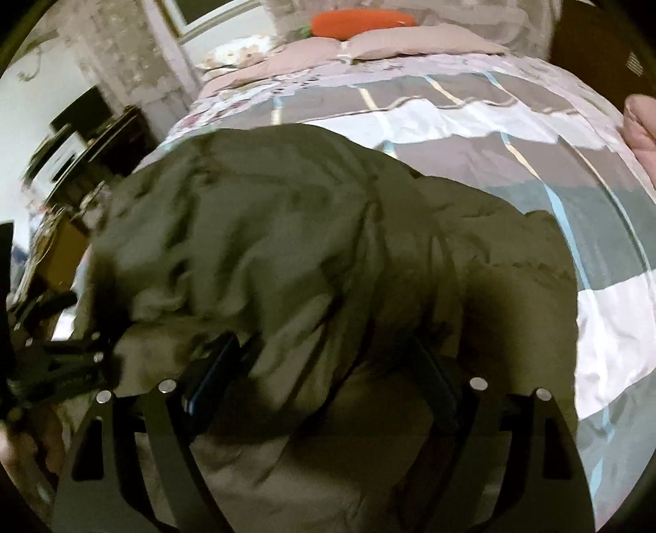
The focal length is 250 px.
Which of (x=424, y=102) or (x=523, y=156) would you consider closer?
(x=523, y=156)

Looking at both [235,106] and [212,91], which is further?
[212,91]

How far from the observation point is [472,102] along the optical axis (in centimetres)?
40.2

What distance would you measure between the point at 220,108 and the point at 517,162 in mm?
961

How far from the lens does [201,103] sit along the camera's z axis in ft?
3.05

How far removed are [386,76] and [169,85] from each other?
55.70 inches

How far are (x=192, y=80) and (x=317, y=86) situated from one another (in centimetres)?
120.1

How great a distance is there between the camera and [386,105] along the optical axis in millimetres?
448

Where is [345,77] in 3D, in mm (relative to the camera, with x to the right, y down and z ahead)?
(65, -609, 636)

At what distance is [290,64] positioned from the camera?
0.83 m

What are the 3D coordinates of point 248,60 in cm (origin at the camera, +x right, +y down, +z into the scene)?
(-34.4, -93.6, 80.9)

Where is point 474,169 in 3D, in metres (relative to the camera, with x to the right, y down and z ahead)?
(0.209, -0.139, 0.290)

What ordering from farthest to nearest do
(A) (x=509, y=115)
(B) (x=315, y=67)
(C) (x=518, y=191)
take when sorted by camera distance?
(B) (x=315, y=67) → (A) (x=509, y=115) → (C) (x=518, y=191)

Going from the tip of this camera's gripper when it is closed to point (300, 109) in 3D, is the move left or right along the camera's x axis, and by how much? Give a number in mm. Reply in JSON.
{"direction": "left", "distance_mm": 61}

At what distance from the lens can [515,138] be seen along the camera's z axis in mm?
310

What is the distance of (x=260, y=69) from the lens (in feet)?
2.77

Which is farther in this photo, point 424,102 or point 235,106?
point 235,106

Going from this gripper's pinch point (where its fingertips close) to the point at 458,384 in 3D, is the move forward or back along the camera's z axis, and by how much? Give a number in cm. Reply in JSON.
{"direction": "back", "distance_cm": 5.7}

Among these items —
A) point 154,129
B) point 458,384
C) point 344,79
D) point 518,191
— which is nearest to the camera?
point 458,384

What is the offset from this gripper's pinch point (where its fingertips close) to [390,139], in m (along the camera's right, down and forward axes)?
(0.107, -0.247, 0.237)

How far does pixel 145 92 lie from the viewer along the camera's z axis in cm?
101.3

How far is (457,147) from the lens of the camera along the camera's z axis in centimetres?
32.1

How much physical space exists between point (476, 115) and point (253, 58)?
39.04 inches

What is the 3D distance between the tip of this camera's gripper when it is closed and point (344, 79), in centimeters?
79.2

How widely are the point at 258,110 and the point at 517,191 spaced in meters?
0.67

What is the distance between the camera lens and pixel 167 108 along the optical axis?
1.15m

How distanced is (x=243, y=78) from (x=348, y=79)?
587 millimetres
